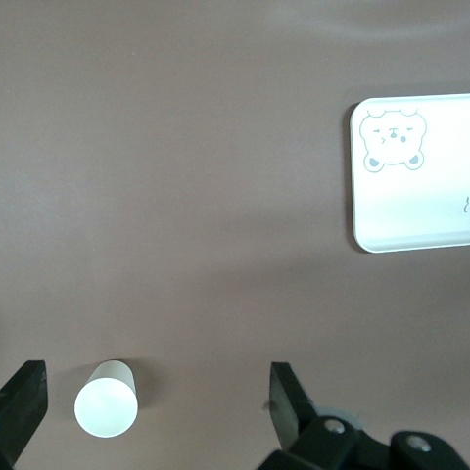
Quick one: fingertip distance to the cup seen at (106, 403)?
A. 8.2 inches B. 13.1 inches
B.
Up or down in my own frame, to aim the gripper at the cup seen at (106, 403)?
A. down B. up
A.
